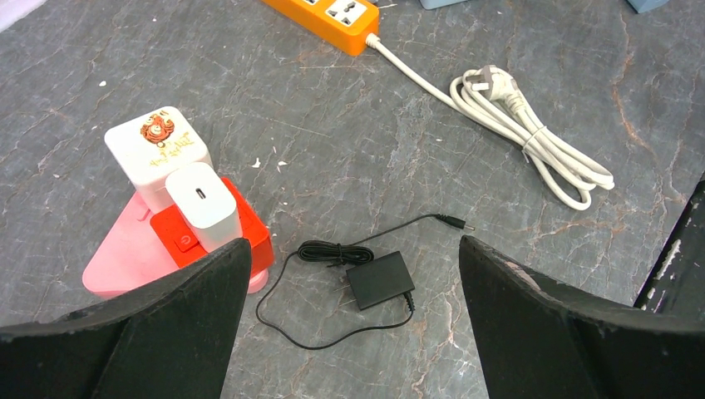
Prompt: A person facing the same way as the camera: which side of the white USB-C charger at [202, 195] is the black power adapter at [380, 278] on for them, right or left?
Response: right

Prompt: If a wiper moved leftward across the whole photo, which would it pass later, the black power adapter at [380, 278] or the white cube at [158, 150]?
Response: the white cube

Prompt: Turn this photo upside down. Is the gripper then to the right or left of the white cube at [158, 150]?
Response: left

